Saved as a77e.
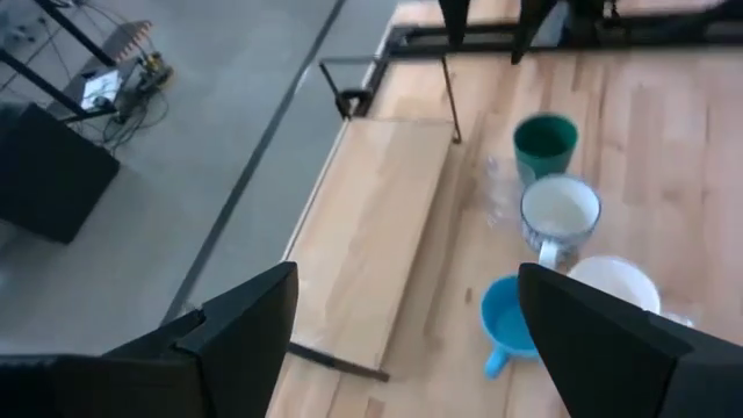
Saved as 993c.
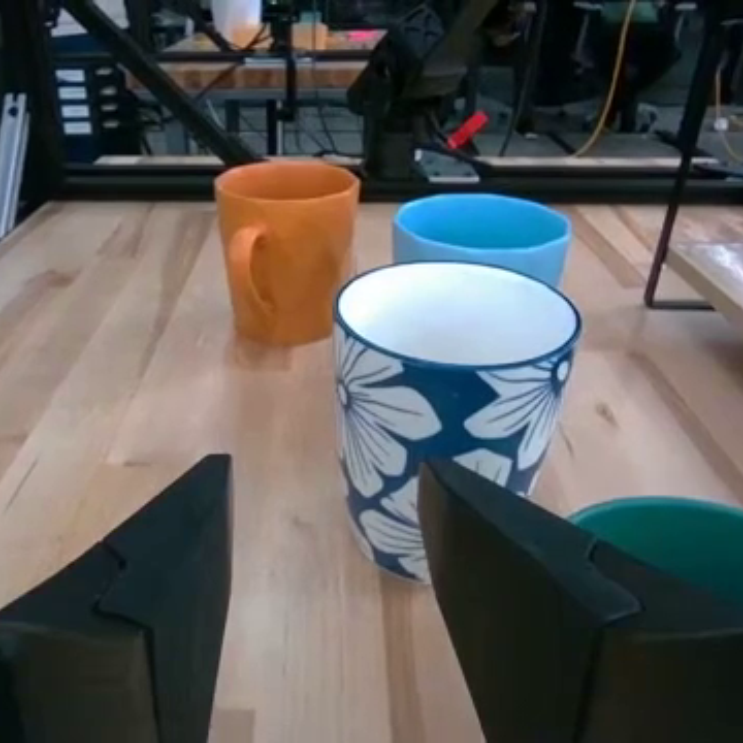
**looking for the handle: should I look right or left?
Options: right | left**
left

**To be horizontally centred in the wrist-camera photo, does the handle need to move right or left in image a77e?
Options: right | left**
left

